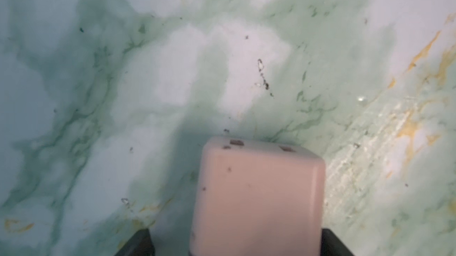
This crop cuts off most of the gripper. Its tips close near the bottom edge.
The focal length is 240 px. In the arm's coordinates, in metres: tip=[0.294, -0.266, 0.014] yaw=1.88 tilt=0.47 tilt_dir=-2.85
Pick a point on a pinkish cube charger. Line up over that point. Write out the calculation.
Pinkish cube charger: pixel (256, 221)
Spot straight below the gripper: (228, 242)
Error right in the picture ≈ 0.008 m
Error up in the picture ≈ 0.019 m
Picture right, in the arm's axes = (cos(yaw), sin(yaw)) = (cos(1.88), sin(1.88)) = (-0.304, 0.953)
Picture up, in the arm's axes = (-sin(yaw), cos(yaw)) = (-0.953, -0.304)
Move = error right * picture right + error up * picture up = 0.008 * (-0.304, 0.953) + 0.019 * (-0.953, -0.304) = (-0.021, 0.002) m
Goal = tip + move = (0.294, -0.266) + (-0.021, 0.002) = (0.273, -0.264) m
Distance to move = sqrt((-0.021)^2 + 0.002^2) = 0.021 m
Lined up to begin with (within 0.02 m)? 0.021 >= 0.02, so no
